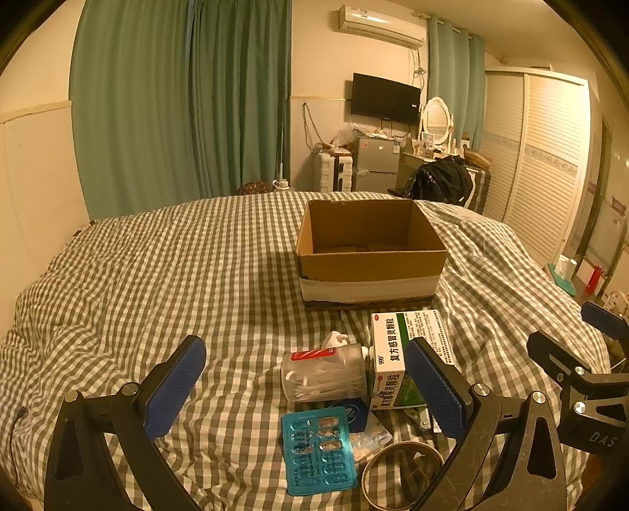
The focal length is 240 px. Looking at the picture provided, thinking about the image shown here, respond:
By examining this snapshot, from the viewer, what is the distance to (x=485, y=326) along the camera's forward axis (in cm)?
27.1

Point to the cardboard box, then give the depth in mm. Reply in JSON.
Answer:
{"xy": [372, 256], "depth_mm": 312}

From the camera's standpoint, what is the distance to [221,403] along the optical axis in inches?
9.47

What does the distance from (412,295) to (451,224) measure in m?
0.331

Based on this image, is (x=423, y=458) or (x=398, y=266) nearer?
(x=423, y=458)

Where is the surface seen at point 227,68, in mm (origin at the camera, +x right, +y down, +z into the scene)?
(-731, -1878, 1604)

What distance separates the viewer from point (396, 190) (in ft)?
5.503

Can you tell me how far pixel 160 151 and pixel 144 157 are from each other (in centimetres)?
24.8

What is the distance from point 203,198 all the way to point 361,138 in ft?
5.198

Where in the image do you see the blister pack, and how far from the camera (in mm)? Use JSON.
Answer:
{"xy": [319, 456], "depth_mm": 192}

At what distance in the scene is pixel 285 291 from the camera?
1.404ft

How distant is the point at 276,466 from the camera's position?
0.609 feet

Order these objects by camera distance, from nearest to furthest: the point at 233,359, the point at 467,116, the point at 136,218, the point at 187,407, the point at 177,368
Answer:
the point at 177,368, the point at 187,407, the point at 233,359, the point at 136,218, the point at 467,116

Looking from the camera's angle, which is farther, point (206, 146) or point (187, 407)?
point (206, 146)

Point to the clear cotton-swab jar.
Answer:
[324,377]

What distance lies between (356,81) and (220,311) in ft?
7.619

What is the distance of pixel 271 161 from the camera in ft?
7.294

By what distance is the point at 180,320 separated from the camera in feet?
1.177

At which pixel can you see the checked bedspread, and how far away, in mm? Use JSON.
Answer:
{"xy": [157, 283], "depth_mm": 421}

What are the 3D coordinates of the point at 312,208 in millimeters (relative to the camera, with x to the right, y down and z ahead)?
(14, -119, 471)

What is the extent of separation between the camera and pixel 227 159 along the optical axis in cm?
213.6
